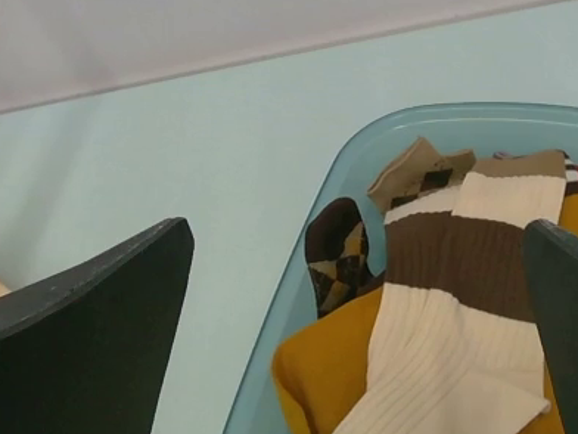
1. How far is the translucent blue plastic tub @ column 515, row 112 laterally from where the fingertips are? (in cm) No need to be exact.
right by 13 cm
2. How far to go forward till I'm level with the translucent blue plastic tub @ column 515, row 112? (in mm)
244 mm
